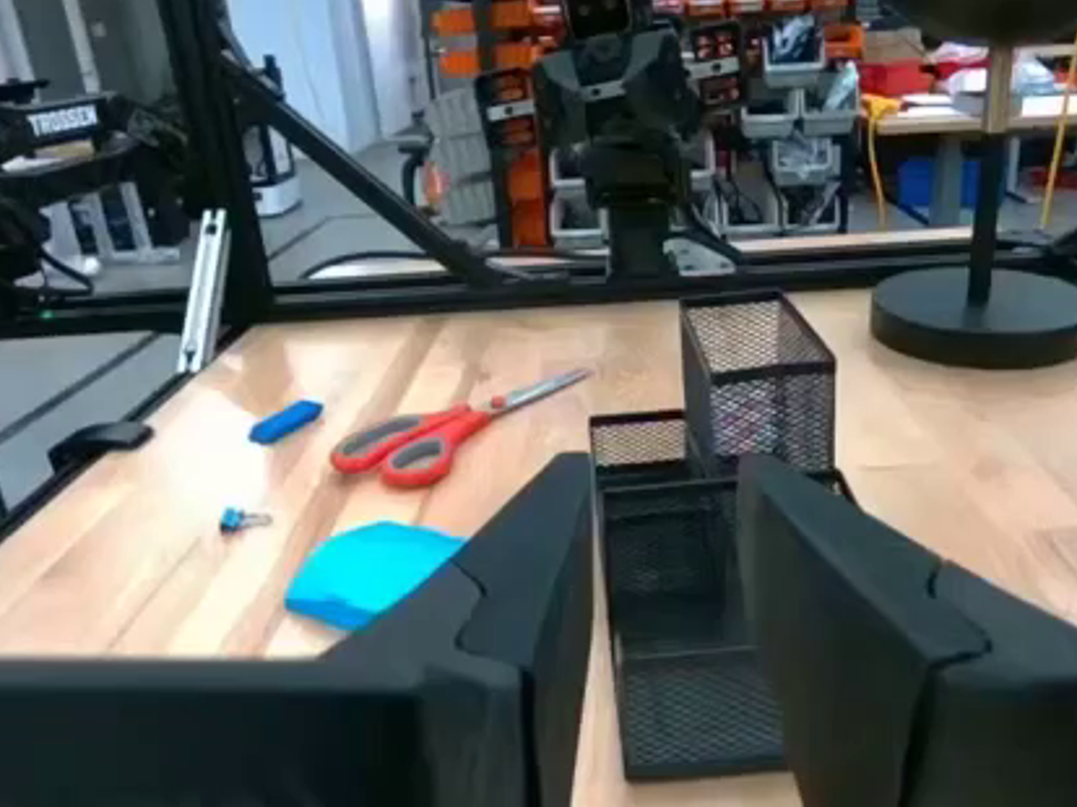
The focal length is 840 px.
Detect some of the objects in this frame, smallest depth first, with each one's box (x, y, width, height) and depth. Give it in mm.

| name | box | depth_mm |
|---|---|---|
| black mesh desk organizer | [591, 294, 260, 487] | 306 |
| blue cloth | [284, 521, 179, 109] | 380 |
| red scissors | [330, 370, 263, 117] | 499 |
| blue eraser | [250, 401, 73, 44] | 551 |
| orange storage bin | [825, 23, 39, 37] | 2181 |
| red storage bin | [858, 60, 76, 39] | 2460 |

